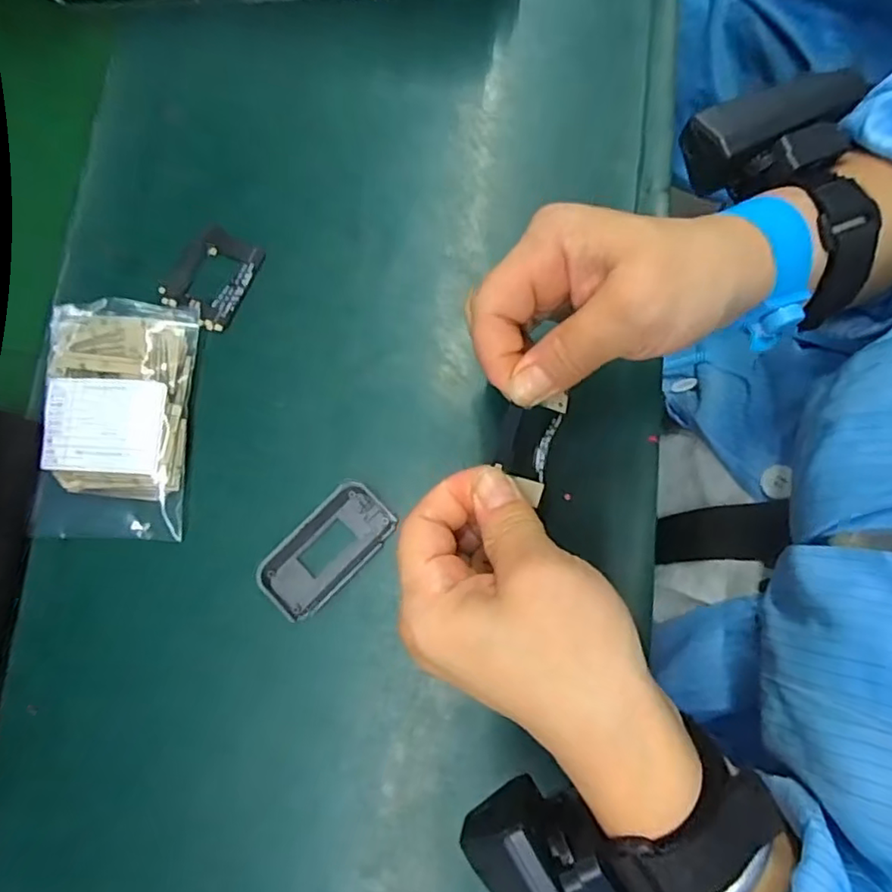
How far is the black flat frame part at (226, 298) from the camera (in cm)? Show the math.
Edge pixels: (250, 245), (204, 329)
Actual size ≈ 5.7 cm
Apparent size = √((250 - 204)² + (329 - 245)²) = 96 px
Focal length ≈ 600 px
Depth = focal length × actual size / apparent size = 600 × 5.7 / 96 = 35.6 cm
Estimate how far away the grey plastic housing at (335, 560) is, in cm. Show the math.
Edge pixels: (272, 602), (379, 499)
Actual size ≈ 7.9 cm
Apparent size = √((379 - 272)² + (602 - 499)²) = 149 px
Depth = focal length × actual size / apparent size = 600 × 7.9 / 149 = 31.8 cm
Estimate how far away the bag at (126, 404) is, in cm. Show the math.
Edge pixels: (128, 299), (106, 539)
Actual size ≈ 13.3 cm
Apparent size = √((128 - 106)² + (539 - 299)²) = 241 px
Depth = focal length × actual size / apparent size = 600 × 13.3 / 241 = 33.1 cm
